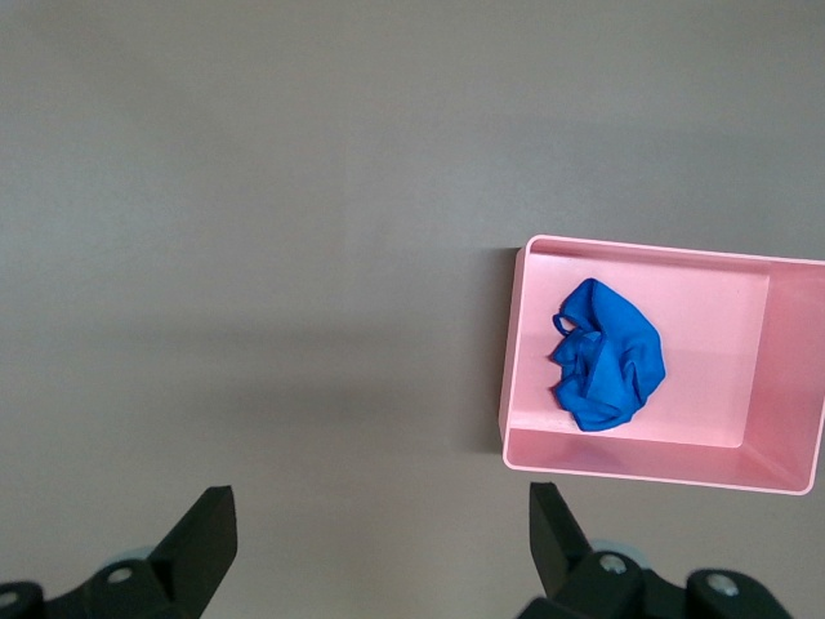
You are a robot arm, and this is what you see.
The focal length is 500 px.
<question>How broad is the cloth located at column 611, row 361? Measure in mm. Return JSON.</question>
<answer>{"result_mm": 146}</answer>
